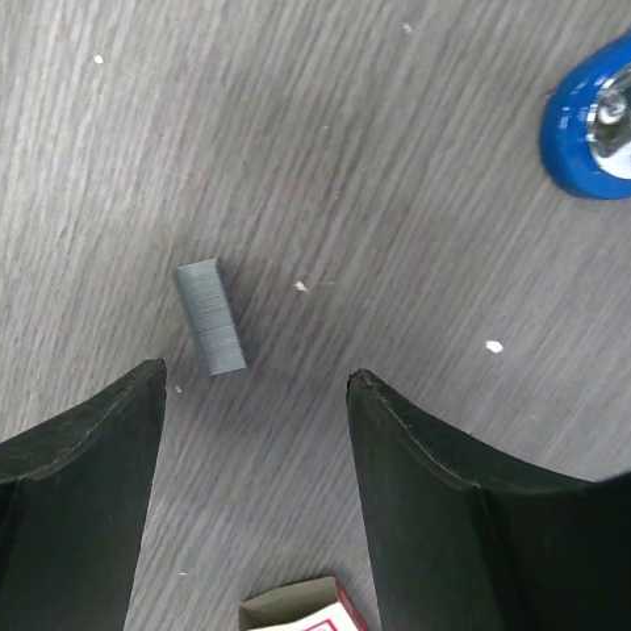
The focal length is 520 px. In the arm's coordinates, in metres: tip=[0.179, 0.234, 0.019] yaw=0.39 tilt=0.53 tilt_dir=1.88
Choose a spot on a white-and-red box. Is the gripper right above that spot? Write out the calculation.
White-and-red box: pixel (312, 605)
Spot straight below the gripper: (253, 366)
Gap right in the image ≈ 0.020 m
Gap up in the image ≈ -0.088 m
Image right, in the arm's axes = (cos(yaw), sin(yaw)) = (cos(0.39), sin(0.39)) = (0.925, 0.380)
Image up, in the arm's axes = (-sin(yaw), cos(yaw)) = (-0.380, 0.925)
Move = gap right · image right + gap up · image up = 0.020 · (0.925, 0.380) + (-0.088) · (-0.380, 0.925) = (0.052, -0.074) m
New position = tip + move = (0.179, 0.234) + (0.052, -0.074) = (0.231, 0.160) m
Length of the move = √(0.052² + (-0.074)²) = 0.090 m
Lined up (within 0.02 m)? 0.090 ≥ 0.02, so no
